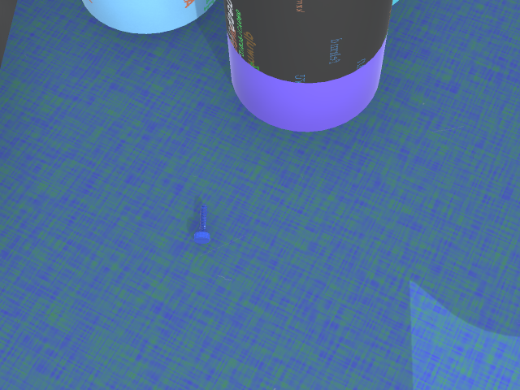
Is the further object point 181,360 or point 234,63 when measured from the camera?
point 234,63

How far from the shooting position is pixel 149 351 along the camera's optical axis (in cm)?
35.3

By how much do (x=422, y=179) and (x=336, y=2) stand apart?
0.346ft

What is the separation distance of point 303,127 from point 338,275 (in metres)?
0.077

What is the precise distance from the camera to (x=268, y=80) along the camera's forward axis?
14.72 inches

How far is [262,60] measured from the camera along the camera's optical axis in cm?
36.4

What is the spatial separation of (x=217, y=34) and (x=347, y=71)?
9.5 cm

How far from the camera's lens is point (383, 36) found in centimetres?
37.3

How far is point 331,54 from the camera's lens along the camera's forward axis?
0.352m

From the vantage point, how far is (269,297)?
363 millimetres

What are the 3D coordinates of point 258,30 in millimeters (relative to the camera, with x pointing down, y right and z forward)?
(-69, -1, 347)

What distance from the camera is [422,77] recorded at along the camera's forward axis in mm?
417

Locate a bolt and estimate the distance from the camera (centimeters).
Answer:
(201,233), 37.1 centimeters

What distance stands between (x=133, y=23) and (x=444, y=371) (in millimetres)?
227

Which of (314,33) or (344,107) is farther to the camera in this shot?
(344,107)

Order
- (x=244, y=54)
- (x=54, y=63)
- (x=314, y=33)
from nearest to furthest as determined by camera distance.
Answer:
(x=314, y=33)
(x=244, y=54)
(x=54, y=63)

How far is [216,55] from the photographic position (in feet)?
1.402

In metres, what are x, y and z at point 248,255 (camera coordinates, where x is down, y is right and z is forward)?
(0.027, -0.005, 0.373)
